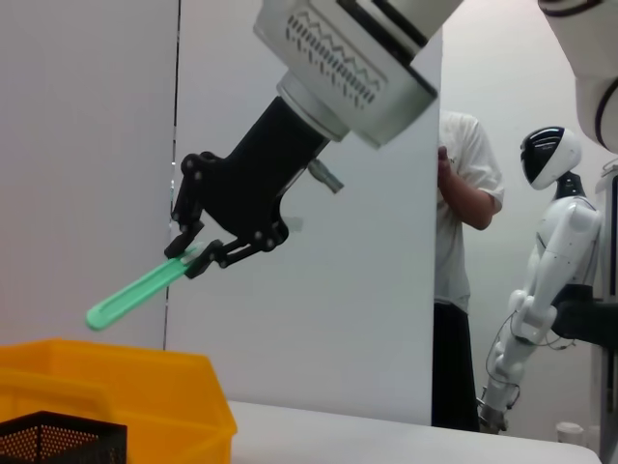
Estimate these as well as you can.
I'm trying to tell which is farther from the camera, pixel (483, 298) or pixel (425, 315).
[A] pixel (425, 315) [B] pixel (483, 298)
[B]
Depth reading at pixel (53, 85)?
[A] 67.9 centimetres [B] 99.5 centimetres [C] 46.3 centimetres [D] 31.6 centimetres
[A]
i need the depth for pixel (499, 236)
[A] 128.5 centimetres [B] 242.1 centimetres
[B]
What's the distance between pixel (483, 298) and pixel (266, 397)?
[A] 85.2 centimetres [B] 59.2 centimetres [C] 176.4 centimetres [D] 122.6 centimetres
[C]
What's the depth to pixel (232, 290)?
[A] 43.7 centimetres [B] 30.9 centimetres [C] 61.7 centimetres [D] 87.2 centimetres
[D]
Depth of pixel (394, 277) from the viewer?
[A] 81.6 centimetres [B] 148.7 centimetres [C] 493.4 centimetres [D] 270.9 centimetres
[A]
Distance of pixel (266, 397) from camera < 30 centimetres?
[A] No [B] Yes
[A]
